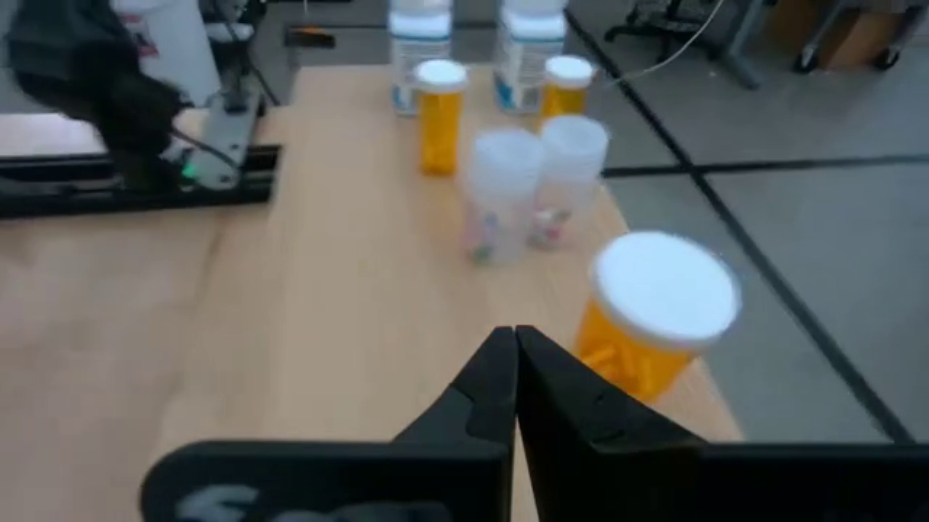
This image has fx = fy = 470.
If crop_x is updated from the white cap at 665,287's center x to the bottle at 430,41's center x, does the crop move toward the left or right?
left

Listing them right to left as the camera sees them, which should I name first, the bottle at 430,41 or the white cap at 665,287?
the white cap

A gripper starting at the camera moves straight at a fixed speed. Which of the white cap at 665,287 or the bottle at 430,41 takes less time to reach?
the white cap

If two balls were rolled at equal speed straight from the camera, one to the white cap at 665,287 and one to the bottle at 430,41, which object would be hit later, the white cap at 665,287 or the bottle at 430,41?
the bottle

